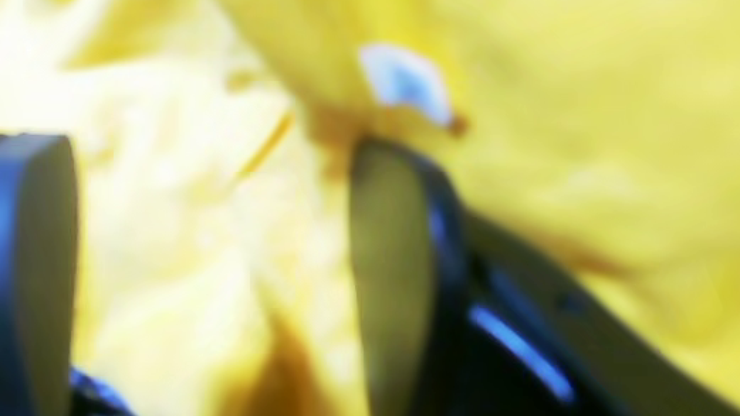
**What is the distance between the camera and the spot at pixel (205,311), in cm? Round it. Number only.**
16

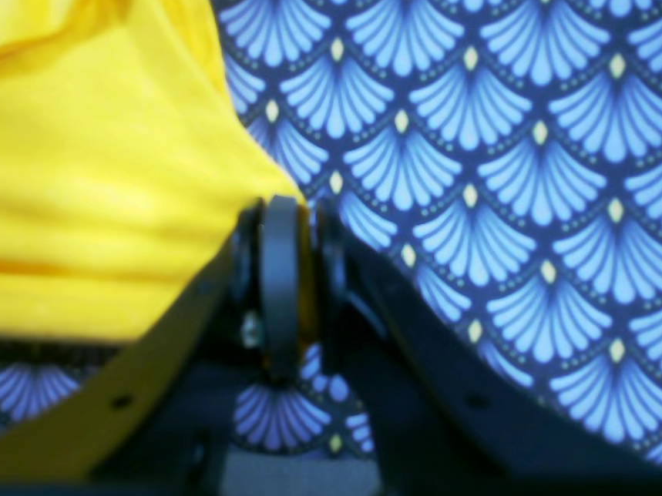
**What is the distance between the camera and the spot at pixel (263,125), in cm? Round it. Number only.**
13

